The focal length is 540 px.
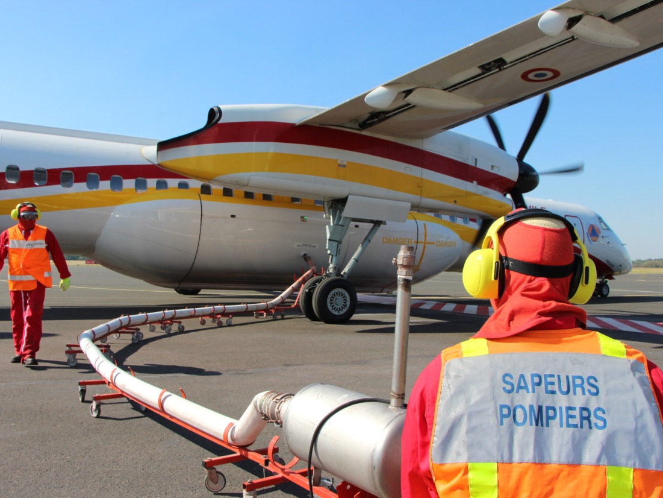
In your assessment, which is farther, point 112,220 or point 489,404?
point 112,220

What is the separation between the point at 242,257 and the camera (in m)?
12.0

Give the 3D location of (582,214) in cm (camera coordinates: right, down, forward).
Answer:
(936, -129, 2032)

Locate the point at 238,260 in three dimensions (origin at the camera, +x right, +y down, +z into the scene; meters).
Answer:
(-2.05, 0.26, 11.98)

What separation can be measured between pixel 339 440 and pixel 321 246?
10.6 metres

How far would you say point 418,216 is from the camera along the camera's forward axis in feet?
45.7

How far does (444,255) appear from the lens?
14259 mm

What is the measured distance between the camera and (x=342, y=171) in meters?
10.3

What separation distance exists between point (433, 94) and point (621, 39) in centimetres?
284

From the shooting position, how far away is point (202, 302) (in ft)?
51.3

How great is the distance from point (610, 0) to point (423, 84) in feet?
9.66

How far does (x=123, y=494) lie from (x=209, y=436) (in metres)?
0.57

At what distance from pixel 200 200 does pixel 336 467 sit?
9.87 m

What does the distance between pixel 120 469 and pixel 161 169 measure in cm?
897

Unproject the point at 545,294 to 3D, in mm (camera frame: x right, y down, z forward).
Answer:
(643, 136, 1633)

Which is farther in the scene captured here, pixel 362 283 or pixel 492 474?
pixel 362 283

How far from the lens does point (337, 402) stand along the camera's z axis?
8.01 feet

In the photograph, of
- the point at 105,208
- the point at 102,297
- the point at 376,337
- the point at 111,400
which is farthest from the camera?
the point at 102,297

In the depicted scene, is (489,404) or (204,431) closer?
(489,404)

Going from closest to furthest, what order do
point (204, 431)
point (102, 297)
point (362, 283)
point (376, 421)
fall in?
point (376, 421) → point (204, 431) → point (362, 283) → point (102, 297)

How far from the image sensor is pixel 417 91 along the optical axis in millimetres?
8875

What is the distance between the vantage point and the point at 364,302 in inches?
668

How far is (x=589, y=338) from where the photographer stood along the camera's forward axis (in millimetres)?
1523
